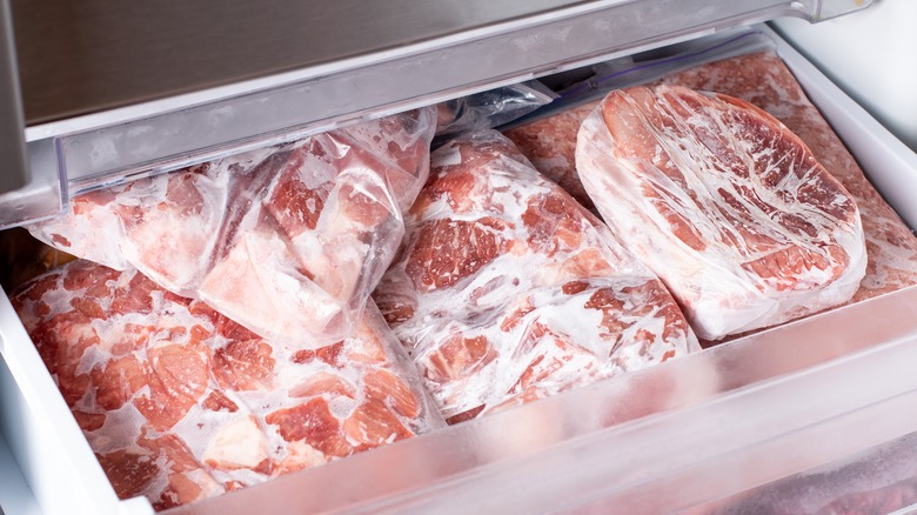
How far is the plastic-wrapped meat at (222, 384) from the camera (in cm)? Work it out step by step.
Opposite edges: (12, 301), (440, 425)
True size ≈ 23.7 cm
Apparent size = sqrt((440 - 12)^2 + (425 - 301)^2) = 446 px
Focal length ≈ 2000 px
Distance from the camera = focal length * true size / apparent size = 2000 * 23.7 / 446 = 106.3 cm
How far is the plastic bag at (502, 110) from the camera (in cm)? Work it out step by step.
Opposite edges: (432, 140), (558, 97)
True size ≈ 8.0 cm
Apparent size = sqrt((558 - 432)^2 + (140 - 97)^2) = 133 px
Distance from the camera = focal length * true size / apparent size = 2000 * 8.0 / 133 = 120.3 cm
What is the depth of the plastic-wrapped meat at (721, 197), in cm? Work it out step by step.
Opposite edges: (628, 87), (814, 313)
True size ≈ 16.6 cm
Apparent size = sqrt((814 - 628)^2 + (313 - 87)^2) = 293 px
Distance from the camera = focal length * true size / apparent size = 2000 * 16.6 / 293 = 113.3 cm
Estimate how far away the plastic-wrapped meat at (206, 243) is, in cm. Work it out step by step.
Opposite edges: (27, 230), (435, 123)
True size ≈ 22.5 cm
Apparent size = sqrt((435 - 27)^2 + (230 - 123)^2) = 422 px
Distance from the camera = focal length * true size / apparent size = 2000 * 22.5 / 422 = 106.6 cm
